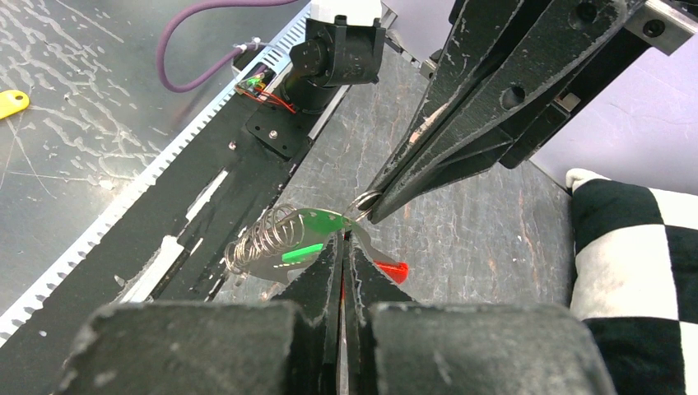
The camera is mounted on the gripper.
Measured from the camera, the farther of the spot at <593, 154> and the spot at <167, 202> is the spot at <593, 154>.
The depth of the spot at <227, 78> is 0.453 meters.
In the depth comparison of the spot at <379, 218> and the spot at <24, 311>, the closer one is the spot at <379, 218>.
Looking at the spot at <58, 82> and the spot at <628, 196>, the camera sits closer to the spot at <58, 82>.
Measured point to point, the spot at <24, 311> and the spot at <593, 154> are 0.909 meters apart.
